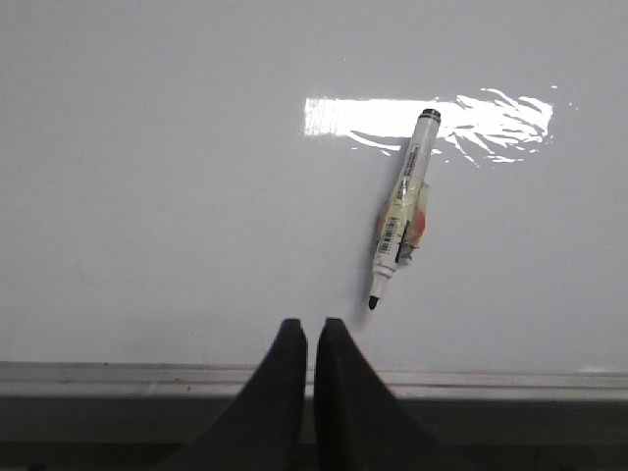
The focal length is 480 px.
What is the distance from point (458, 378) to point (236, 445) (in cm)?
25.7

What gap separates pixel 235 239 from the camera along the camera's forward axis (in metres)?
0.306

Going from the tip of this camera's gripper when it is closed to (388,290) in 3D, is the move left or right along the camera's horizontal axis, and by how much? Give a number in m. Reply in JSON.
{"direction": "right", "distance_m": 0.047}

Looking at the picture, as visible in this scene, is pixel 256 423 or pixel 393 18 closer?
pixel 256 423

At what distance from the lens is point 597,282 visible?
322 millimetres

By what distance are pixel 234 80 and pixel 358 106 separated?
8.9cm

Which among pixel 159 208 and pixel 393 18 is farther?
pixel 393 18

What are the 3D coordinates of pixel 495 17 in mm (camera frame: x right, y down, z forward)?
(138, -152, 374)

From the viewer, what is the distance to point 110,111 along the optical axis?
32.2 cm

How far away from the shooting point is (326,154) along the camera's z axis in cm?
33.0

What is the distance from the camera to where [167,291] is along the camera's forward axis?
0.961 feet

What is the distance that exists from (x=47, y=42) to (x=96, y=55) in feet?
0.110

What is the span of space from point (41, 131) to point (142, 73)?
0.245 feet

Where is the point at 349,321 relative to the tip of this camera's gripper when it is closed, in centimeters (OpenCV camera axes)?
(2.2, 3.2, 18.3)

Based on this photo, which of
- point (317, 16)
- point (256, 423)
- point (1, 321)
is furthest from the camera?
point (317, 16)

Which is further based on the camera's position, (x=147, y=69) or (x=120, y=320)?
(x=147, y=69)

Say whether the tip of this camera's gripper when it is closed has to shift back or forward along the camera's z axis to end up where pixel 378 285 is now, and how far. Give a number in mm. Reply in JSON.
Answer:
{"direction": "forward", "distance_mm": 171}

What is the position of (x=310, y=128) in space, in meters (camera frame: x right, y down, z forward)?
(-0.003, -0.061, 0.334)

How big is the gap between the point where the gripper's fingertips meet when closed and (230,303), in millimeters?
187

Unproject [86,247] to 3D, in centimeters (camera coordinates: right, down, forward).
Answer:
(-13.8, 1.9, 29.5)

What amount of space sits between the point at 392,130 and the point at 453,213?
7.2 cm

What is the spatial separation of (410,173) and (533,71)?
14.0 cm

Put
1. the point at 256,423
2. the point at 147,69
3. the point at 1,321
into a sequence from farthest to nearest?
1. the point at 147,69
2. the point at 1,321
3. the point at 256,423

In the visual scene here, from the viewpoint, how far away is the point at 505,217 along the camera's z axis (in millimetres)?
329

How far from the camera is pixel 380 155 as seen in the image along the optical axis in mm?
334

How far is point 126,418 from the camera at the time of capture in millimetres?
277

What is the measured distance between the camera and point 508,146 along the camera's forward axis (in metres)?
0.343
